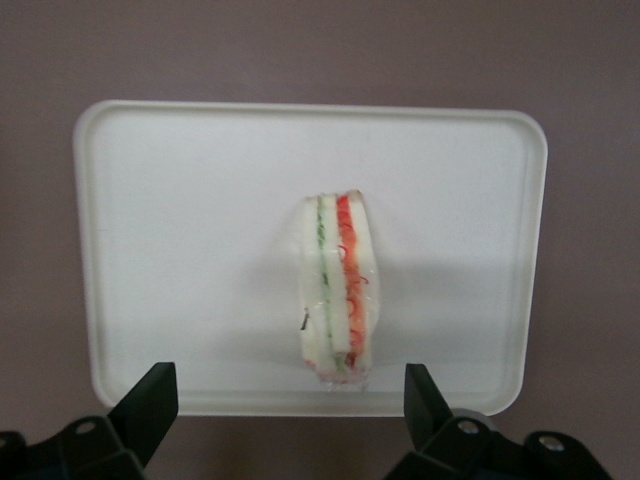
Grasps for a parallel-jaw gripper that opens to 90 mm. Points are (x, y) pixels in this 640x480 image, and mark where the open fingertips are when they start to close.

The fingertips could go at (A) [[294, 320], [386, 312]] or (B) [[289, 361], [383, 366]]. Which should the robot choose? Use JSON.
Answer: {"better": "A", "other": "slips"}

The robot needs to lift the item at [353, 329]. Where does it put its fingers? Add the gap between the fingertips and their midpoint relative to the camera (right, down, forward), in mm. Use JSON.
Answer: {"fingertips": [[287, 288], [391, 287]], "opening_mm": 89, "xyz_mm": [14, 36, 330]}

